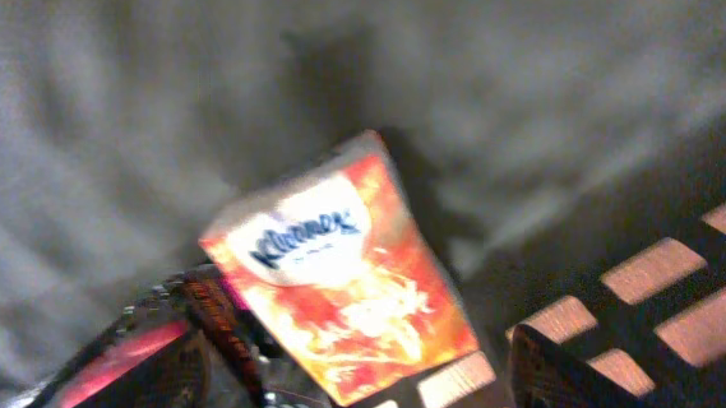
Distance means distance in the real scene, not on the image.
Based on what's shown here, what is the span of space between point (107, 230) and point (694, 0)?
18.5cm

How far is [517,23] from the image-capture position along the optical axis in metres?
0.114

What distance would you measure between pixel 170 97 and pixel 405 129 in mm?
68

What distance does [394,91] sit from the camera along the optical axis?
0.394ft

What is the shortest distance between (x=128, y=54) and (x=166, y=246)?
0.059 metres

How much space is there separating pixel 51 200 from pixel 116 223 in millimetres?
19

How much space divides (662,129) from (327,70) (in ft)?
0.355

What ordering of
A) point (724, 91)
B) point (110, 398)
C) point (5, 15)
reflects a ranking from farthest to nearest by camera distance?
1. point (724, 91)
2. point (5, 15)
3. point (110, 398)

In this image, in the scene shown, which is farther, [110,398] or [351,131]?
[351,131]

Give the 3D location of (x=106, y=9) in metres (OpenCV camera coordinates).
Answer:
(-0.065, -0.050, 0.104)

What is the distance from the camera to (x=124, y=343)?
0.443ft

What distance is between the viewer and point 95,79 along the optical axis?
4.37 inches

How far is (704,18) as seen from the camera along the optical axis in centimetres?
11.8

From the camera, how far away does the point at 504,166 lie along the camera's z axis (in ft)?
0.433

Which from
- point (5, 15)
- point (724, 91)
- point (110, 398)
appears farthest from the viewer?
point (724, 91)

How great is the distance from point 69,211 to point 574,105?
15.8 cm

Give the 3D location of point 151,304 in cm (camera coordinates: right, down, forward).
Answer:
(-7.0, 3.3, 13.7)

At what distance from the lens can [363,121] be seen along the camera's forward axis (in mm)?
123

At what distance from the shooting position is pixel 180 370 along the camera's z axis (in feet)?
0.268

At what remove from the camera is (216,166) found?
0.408 feet

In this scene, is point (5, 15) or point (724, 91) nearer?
point (5, 15)

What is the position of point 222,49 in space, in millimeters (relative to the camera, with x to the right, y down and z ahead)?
(-38, -42, 111)

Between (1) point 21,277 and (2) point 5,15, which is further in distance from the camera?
(1) point 21,277
